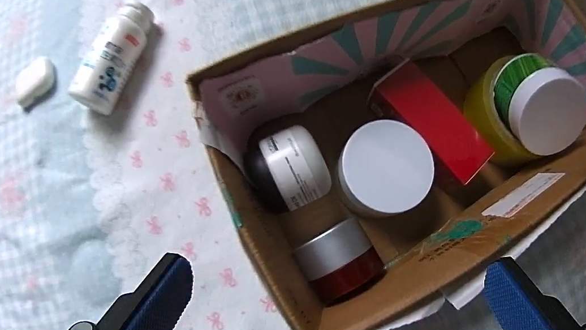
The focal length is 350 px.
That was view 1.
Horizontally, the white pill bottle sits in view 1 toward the left.
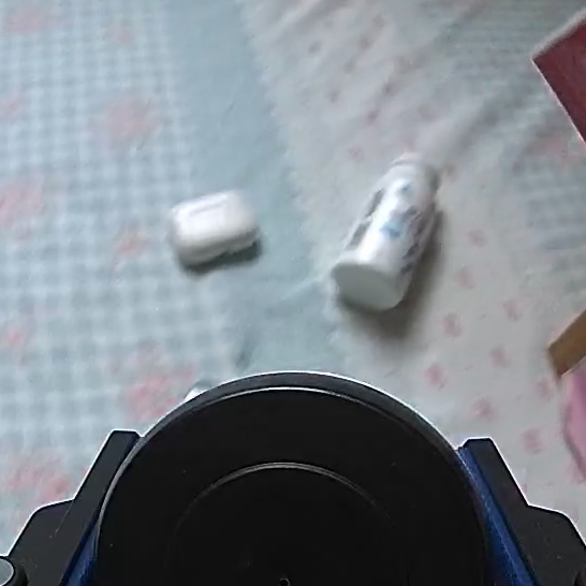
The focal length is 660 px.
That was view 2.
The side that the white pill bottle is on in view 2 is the right.
